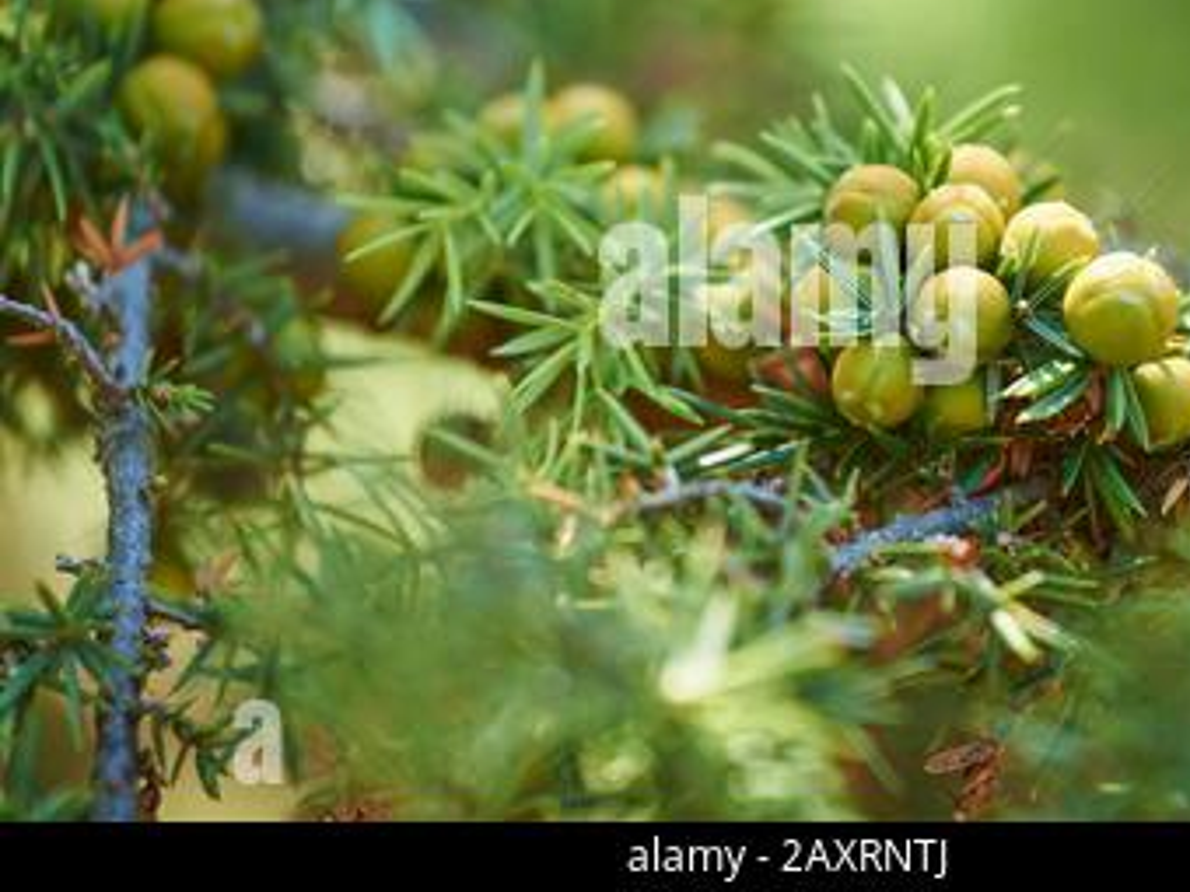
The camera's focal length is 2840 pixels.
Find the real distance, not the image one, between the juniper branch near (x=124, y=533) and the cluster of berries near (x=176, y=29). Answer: 2.3 inches
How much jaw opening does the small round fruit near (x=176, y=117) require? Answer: 0.3 inches
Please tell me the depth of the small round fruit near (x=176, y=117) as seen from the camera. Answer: 9.2 inches
